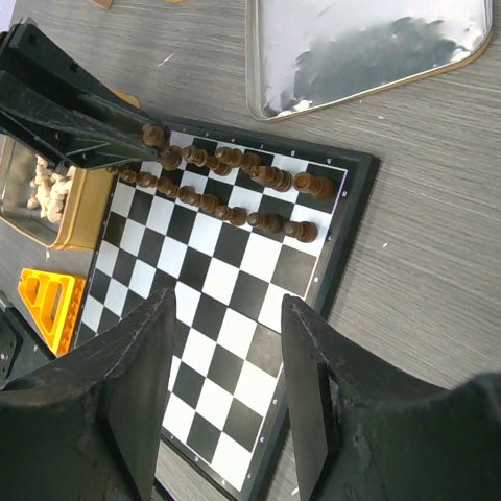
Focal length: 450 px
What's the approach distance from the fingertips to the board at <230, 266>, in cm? Approximately 15 cm
